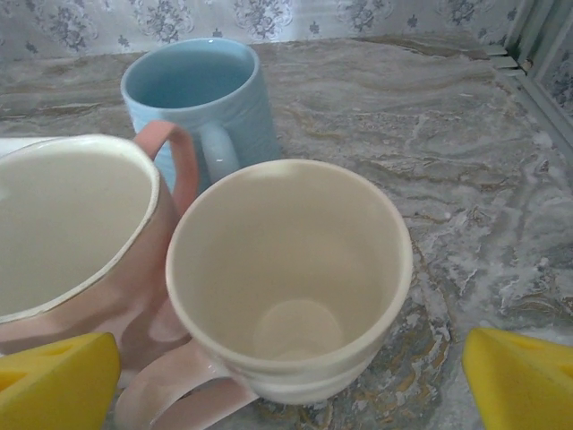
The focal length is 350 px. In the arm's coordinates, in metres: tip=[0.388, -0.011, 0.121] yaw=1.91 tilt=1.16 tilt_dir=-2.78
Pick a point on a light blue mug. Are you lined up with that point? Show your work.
Light blue mug: at (203, 85)
Where the gripper would land if lowered straight down: (292, 351)
Error right in the image: about -0.065 m
Error up in the image: about 0.217 m
Image right, in the arm's axes = (cos(yaw), sin(yaw)) = (cos(1.91), sin(1.91)) = (-0.333, 0.943)
Image up, in the arm's axes = (-sin(yaw), cos(yaw)) = (-0.943, -0.333)
Move = error right * image right + error up * image up = -0.065 * (-0.333, 0.943) + 0.217 * (-0.943, -0.333) = (-0.183, -0.134) m
Goal = tip + move = (0.388, -0.011) + (-0.183, -0.134) = (0.205, -0.145) m
Length of the move = sqrt((-0.183)^2 + (-0.134)^2) = 0.227 m
Lined up (within 0.02 m)? 0.227 >= 0.02, so no
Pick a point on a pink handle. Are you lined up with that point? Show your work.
Pink handle: at (158, 132)
Where the gripper would land if lowered straight down: (292, 351)
Error right in the image: about -0.061 m
Error up in the image: about 0.103 m
Image right, in the arm's axes = (cos(yaw), sin(yaw)) = (cos(1.91), sin(1.91)) = (-0.333, 0.943)
Image up, in the arm's axes = (-sin(yaw), cos(yaw)) = (-0.943, -0.333)
Move = error right * image right + error up * image up = -0.061 * (-0.333, 0.943) + 0.103 * (-0.943, -0.333) = (-0.077, -0.092) m
Goal = tip + move = (0.388, -0.011) + (-0.077, -0.092) = (0.311, -0.103) m
Length of the move = sqrt((-0.077)^2 + (-0.092)^2) = 0.120 m
Lined up (within 0.02 m)? 0.120 >= 0.02, so no
